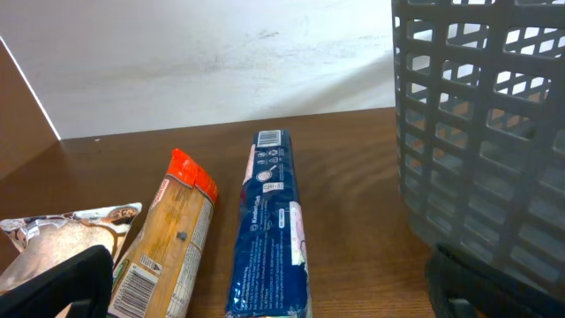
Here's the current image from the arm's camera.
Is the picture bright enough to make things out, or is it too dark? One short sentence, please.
It's bright enough to make out the objects clearly.

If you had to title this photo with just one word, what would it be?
Packets

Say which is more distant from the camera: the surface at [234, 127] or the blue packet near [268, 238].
The surface at [234, 127]

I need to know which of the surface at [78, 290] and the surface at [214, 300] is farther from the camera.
The surface at [214, 300]

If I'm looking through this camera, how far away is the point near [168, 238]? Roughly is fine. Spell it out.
Twenty-eight centimetres

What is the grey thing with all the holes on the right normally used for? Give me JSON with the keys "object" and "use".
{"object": "plastic basket", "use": "holding and carrying items"}

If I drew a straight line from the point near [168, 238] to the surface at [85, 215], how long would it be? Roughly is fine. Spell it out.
Sixteen centimetres

